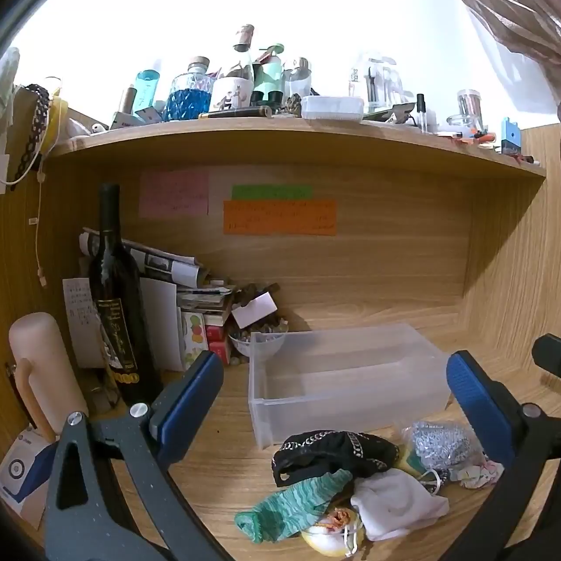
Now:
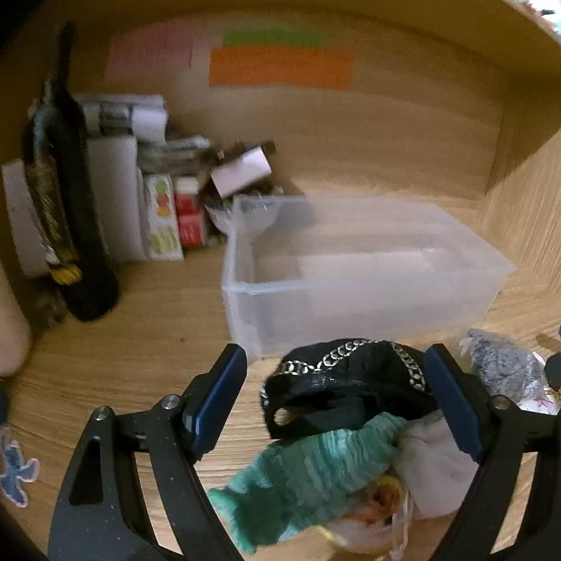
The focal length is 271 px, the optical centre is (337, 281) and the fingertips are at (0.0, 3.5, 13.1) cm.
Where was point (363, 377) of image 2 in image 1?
[328, 450]
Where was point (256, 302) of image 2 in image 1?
[269, 409]
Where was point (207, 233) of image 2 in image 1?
[231, 354]
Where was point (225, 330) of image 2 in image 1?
[249, 425]
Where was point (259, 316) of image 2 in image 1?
[271, 417]
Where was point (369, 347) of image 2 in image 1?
[333, 435]
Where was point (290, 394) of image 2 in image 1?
[287, 459]
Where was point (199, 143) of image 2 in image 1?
[222, 290]
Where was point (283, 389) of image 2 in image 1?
[283, 457]
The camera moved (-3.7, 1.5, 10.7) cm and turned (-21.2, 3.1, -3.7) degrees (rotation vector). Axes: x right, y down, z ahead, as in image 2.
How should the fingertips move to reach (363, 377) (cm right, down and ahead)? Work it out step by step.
In image 1: (328, 450)
Lens distortion: too large to triangulate
Depth: about 11.0 cm
Right of the camera: about 1.1 cm
Down from the camera: about 4.1 cm
Offset = (right, down, depth) - fingertips = (1.1, 4.1, 11.0) - (0.0, 3.5, 13.1) = (1.1, 0.6, -2.1) cm
Between the fingers? yes
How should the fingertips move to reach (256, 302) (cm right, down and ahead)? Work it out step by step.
In image 1: (269, 409)
Lens distortion: too large to triangulate
Depth: about 15.9 cm
Right of the camera: about -4.9 cm
Down from the camera: about 1.3 cm
Offset = (right, down, depth) - fingertips = (-4.9, 1.3, 15.9) - (0.0, 3.5, 13.1) = (-4.9, -2.2, 2.8) cm
Between the fingers? no
